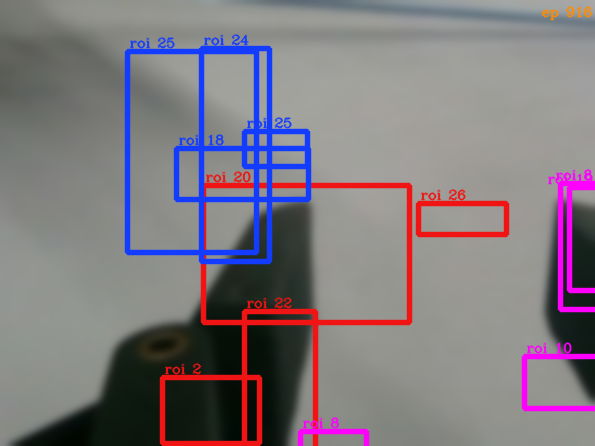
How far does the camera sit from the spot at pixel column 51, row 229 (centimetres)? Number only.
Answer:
26.1
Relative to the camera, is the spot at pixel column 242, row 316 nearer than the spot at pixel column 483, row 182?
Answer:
Yes
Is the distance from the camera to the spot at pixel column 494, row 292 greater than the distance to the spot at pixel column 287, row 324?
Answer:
Yes
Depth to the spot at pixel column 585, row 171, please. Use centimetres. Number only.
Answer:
20.8
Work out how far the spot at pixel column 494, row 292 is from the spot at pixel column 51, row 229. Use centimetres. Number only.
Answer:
18.7
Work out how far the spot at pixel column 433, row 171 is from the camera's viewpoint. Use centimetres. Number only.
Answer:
22.6
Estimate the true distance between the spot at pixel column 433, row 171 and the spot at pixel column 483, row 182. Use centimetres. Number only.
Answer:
2.1
